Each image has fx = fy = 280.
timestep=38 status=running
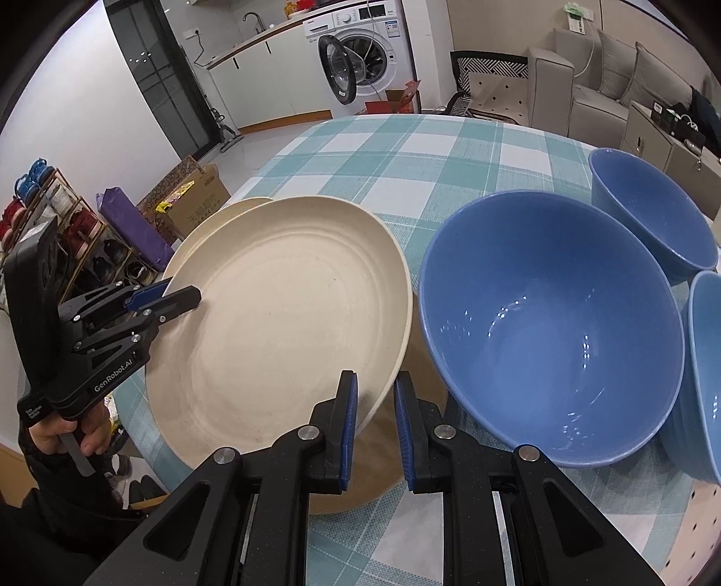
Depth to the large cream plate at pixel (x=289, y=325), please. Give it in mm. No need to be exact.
168
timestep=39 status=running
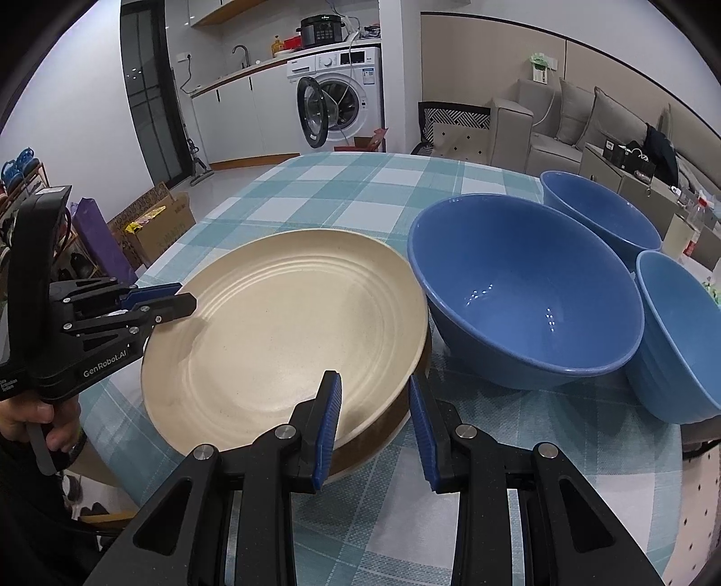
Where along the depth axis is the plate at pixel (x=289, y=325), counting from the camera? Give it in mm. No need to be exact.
197
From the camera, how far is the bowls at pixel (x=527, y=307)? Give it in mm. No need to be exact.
206
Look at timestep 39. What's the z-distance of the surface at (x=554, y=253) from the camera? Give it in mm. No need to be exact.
194
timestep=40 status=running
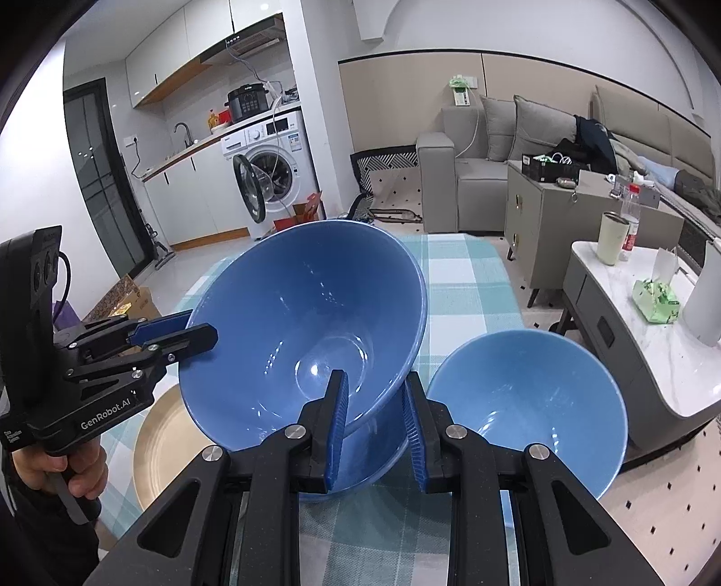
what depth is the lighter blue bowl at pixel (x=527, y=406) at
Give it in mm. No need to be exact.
223
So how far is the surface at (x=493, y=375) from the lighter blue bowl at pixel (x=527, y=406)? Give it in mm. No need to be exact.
51
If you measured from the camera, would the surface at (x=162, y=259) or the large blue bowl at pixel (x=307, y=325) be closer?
large blue bowl at pixel (x=307, y=325)
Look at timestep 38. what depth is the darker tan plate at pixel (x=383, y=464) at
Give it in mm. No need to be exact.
148
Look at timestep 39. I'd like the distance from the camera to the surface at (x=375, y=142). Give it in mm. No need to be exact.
1324
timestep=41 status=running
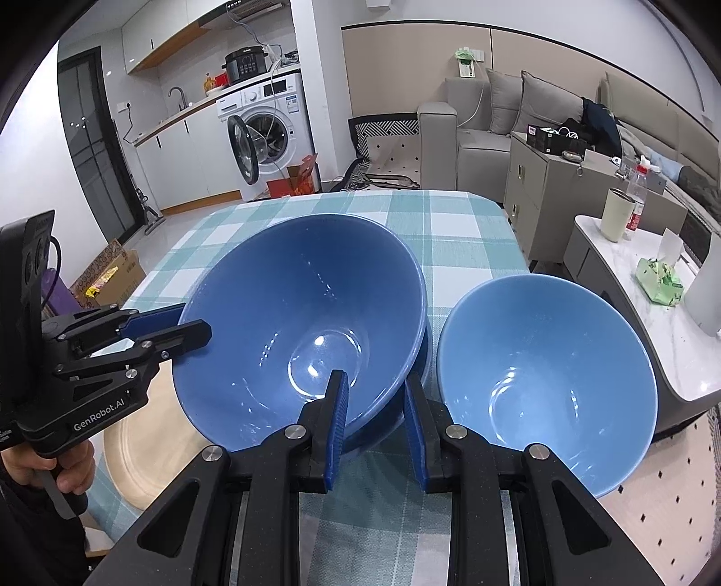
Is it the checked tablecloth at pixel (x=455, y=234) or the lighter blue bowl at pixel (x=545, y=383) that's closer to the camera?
lighter blue bowl
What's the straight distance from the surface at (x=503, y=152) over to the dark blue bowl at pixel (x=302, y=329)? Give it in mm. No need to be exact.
1349
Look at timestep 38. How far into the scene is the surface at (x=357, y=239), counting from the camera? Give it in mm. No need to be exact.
176
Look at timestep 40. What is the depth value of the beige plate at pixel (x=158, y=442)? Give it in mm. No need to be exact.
250
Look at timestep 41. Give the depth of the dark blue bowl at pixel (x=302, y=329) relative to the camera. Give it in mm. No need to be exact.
222
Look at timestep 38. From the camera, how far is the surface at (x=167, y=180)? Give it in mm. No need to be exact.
1148
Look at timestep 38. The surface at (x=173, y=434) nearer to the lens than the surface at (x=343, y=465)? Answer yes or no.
No
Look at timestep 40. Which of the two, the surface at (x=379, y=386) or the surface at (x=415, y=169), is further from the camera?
surface at (x=415, y=169)
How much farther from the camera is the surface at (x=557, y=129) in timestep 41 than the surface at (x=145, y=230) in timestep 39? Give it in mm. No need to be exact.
216
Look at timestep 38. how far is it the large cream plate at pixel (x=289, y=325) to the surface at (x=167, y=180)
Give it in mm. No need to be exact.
1707
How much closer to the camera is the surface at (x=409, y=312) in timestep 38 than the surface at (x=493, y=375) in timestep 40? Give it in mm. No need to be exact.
104
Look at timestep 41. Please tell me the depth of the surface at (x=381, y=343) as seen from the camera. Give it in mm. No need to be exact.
184
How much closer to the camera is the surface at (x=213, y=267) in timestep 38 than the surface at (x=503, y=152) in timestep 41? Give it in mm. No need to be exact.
874
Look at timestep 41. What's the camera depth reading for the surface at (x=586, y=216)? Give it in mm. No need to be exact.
595
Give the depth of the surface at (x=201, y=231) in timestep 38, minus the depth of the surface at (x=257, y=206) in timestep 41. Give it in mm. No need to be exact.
-231
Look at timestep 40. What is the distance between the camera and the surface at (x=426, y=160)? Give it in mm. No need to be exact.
1174
